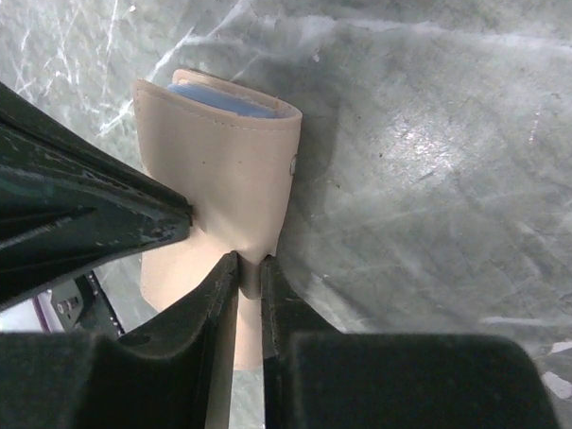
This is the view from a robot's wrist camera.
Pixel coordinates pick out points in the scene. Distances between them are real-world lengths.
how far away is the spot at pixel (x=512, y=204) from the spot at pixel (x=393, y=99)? Approximately 4.2 cm.
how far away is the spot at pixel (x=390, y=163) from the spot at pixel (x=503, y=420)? Approximately 10.0 cm.
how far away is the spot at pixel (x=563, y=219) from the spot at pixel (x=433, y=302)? Approximately 4.3 cm.
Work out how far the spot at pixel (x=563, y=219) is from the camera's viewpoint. The spot at pixel (x=563, y=219) sits about 9.9 cm away.
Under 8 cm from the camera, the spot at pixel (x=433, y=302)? no
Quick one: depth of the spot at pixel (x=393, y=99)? About 11.8 cm.
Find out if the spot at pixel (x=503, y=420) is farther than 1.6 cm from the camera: yes
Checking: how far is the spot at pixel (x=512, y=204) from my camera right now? Roughly 10.5 cm.
